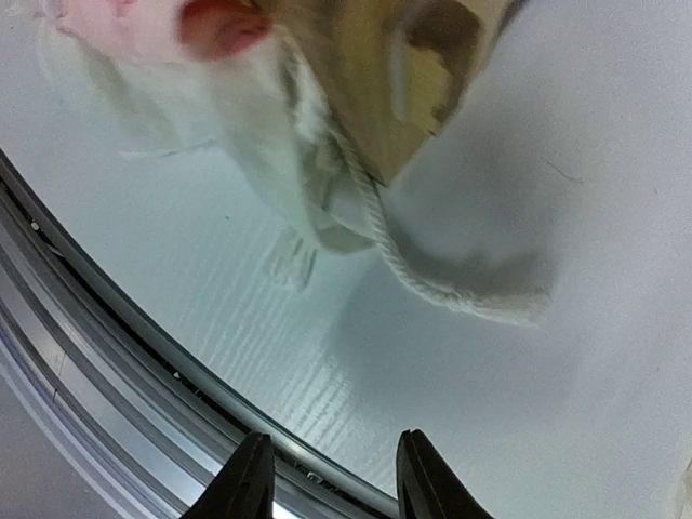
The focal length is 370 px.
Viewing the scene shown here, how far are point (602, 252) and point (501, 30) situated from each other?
99 millimetres

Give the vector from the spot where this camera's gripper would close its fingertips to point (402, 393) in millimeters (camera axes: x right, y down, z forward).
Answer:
(25, -1, 43)

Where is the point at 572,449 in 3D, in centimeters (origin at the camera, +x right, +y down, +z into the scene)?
(9.9, 8.0, 12.1)

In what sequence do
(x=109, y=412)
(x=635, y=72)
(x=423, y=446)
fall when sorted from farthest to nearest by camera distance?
(x=109, y=412)
(x=635, y=72)
(x=423, y=446)

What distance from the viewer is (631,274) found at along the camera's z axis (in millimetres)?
116

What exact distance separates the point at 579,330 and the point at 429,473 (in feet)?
0.298

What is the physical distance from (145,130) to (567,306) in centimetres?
20.2

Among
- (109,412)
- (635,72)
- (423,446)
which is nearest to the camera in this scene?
(423,446)

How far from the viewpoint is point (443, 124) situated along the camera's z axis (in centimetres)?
13.1

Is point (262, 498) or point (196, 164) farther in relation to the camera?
point (196, 164)

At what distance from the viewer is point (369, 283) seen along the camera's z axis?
0.452ft

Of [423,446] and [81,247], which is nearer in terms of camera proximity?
[423,446]

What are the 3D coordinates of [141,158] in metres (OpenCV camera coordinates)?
(-0.096, -0.049, 0.159)

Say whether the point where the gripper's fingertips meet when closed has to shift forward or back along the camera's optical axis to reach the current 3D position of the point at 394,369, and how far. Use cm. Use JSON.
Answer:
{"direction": "forward", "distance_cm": 4.3}

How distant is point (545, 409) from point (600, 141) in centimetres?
10.9

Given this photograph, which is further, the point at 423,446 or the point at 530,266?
the point at 530,266

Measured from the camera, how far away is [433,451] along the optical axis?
0.079 meters

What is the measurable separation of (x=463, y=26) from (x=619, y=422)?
17.7 centimetres

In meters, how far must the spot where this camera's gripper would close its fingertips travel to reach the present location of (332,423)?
0.050

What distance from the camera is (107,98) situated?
0.539 feet

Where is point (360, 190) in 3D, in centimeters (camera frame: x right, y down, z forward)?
(0.8, -2.6, 13.5)

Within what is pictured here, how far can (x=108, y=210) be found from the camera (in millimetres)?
163

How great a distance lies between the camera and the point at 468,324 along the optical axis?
0.428ft

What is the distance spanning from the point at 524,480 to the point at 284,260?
139mm

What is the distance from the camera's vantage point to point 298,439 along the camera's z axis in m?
0.145

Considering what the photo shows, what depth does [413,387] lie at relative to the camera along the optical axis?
13.5 cm

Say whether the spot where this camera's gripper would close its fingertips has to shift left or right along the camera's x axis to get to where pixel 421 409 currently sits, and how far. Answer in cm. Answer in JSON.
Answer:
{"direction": "right", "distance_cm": 3.3}
